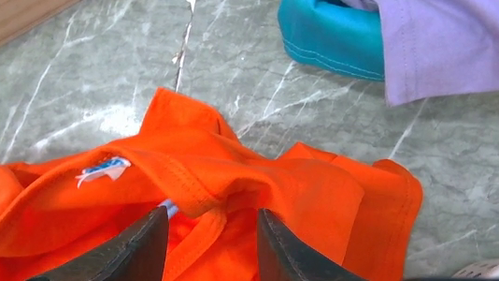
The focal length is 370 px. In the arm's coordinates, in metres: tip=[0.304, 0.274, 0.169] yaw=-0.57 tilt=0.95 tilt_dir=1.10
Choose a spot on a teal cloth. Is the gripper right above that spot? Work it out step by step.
Teal cloth: at (332, 29)
Going straight down, the gripper lands at: (245, 207)
Gap right in the picture ≈ 0.063 m
Gap up in the picture ≈ 0.118 m
Picture right, in the arm's axes = (cos(yaw), sin(yaw)) = (cos(-0.57), sin(-0.57)) = (0.842, -0.540)
Picture up, in the arm's axes = (-sin(yaw), cos(yaw)) = (0.540, 0.842)
Move = gap right × picture right + gap up × picture up = 0.063 × (0.842, -0.540) + 0.118 × (0.540, 0.842) = (0.117, 0.065) m
Target = tip + move = (0.304, 0.274) + (0.117, 0.065) = (0.421, 0.339) m
Distance to move = √(0.117² + 0.065²) = 0.134 m
Lined up (within 0.02 m)? 0.134 ≥ 0.02, so no
